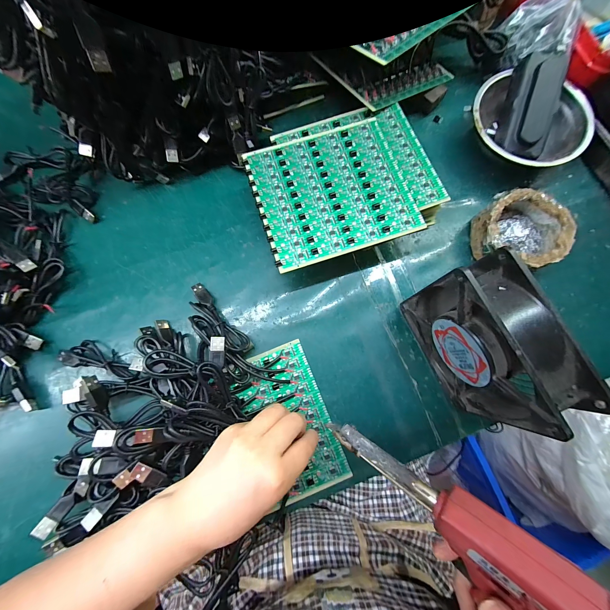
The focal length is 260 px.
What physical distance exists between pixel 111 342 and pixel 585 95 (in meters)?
0.585

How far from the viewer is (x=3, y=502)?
253mm

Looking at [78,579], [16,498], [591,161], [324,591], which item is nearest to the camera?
[78,579]

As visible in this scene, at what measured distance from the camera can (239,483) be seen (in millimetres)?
181

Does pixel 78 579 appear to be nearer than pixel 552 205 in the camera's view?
Yes

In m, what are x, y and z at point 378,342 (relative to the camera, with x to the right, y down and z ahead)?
(0.079, 0.041, 0.280)

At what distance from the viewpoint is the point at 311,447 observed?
0.217 m

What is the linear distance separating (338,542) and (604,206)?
0.495 metres

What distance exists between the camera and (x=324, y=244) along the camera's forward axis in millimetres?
258

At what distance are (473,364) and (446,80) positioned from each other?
348 mm

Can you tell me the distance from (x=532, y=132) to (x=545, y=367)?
0.904 feet

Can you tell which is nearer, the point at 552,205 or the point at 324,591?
the point at 324,591

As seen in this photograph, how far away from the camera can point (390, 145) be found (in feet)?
0.935

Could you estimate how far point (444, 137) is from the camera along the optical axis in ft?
1.072

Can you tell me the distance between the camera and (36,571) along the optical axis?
17.2cm

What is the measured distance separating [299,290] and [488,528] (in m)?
0.237

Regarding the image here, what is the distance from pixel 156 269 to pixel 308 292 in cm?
18.0

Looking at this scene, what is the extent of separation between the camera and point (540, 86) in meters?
0.272

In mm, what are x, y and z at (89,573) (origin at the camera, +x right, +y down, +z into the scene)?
(-137, 171, 164)

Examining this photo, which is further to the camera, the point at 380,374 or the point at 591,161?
the point at 591,161

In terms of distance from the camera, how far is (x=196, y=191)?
1.071 feet

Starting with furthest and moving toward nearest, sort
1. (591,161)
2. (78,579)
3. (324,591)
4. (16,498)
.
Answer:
(591,161), (16,498), (324,591), (78,579)

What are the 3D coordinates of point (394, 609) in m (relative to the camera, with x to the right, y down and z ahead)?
(0.066, 0.224, 0.190)
